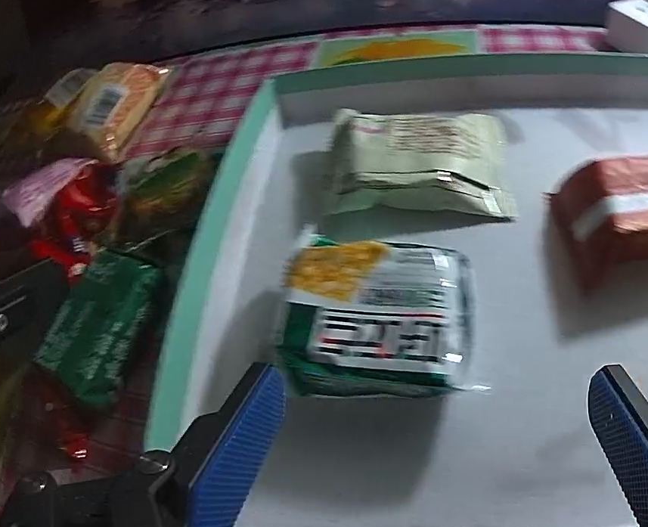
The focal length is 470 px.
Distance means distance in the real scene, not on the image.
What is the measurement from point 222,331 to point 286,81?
14.8cm

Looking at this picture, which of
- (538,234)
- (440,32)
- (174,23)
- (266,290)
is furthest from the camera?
(174,23)

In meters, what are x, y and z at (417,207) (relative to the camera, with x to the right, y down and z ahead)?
(0.042, -0.025, 0.204)

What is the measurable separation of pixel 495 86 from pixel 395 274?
0.475ft

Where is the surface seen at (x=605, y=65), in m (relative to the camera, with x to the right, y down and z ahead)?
(0.153, -0.113, 0.208)

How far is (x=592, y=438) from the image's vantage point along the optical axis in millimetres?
132

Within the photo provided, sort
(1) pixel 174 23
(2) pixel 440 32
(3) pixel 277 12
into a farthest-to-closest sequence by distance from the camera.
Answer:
(1) pixel 174 23 → (3) pixel 277 12 → (2) pixel 440 32

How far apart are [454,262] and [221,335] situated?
0.10 metres

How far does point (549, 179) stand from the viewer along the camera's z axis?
20.0 cm

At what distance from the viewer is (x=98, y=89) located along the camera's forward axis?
0.977 feet

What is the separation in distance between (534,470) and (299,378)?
86 millimetres

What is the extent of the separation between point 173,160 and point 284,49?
15.1 cm

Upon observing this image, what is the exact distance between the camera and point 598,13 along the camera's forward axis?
26.8 cm

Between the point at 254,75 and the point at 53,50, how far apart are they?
290 millimetres

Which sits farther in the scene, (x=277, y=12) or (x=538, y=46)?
(x=277, y=12)

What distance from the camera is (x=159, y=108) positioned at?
33.7 cm

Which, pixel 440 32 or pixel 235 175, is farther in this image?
pixel 440 32

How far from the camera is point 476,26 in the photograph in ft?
1.00

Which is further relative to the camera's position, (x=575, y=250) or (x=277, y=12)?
(x=277, y=12)

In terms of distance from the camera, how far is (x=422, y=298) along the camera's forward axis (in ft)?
0.50

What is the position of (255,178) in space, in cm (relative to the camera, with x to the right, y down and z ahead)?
(-3.7, -4.4, 24.2)

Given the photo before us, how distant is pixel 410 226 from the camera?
20.5 centimetres

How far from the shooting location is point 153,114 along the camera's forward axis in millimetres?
335
